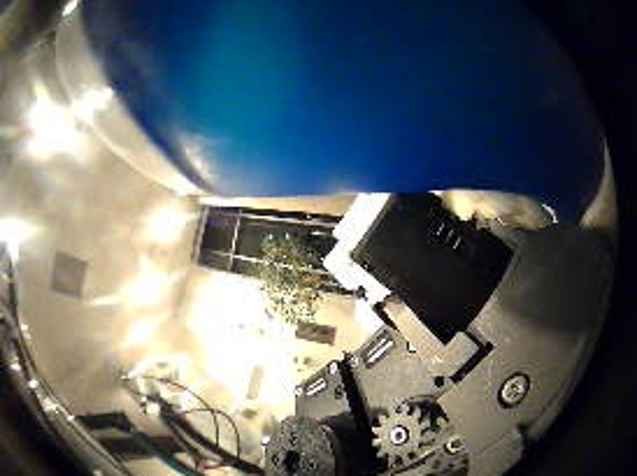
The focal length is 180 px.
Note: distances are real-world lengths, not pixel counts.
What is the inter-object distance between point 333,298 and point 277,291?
0.970m

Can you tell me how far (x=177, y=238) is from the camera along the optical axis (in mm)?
2806

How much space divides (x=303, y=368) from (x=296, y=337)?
494mm

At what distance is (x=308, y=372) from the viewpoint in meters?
2.294

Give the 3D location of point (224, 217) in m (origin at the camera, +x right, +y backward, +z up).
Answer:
(-1.977, -3.391, 0.426)

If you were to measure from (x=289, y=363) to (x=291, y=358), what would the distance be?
3.37 inches

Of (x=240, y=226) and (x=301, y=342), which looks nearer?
(x=301, y=342)

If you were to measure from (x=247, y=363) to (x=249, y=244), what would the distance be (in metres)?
2.101

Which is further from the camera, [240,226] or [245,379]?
[240,226]

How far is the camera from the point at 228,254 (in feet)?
10.455

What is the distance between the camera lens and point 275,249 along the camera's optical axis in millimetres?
2286

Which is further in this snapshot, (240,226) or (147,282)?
(240,226)

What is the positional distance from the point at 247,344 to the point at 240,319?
0.425 m

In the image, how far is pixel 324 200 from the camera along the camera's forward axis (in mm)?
2686

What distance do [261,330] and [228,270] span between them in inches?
52.01

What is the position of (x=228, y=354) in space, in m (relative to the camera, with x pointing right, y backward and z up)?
(-1.372, -2.312, -1.901)

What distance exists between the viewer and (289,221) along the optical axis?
10.821ft

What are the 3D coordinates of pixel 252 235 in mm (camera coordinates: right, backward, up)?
(-1288, -3304, 35)

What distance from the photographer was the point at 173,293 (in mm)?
2579

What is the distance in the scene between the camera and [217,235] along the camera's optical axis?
130.22 inches

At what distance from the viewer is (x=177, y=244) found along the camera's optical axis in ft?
9.170
